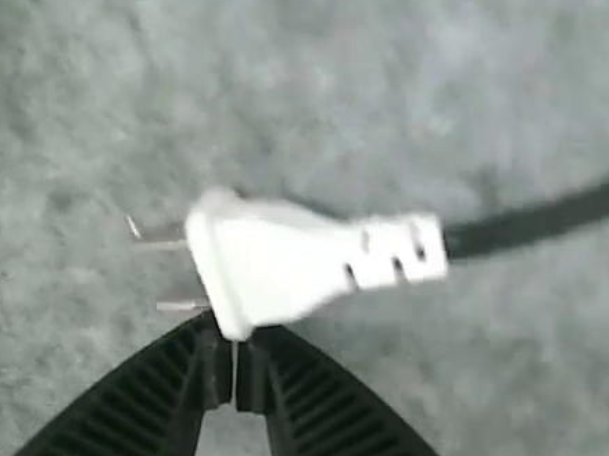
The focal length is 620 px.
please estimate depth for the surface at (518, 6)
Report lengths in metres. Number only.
0.084
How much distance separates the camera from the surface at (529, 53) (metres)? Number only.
0.087
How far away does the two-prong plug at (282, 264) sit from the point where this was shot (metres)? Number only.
0.105
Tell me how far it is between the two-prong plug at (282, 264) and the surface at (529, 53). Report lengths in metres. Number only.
0.049
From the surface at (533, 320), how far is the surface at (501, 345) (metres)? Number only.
0.008
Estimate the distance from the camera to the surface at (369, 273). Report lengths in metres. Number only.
0.104
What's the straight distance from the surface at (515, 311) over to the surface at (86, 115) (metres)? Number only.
0.081
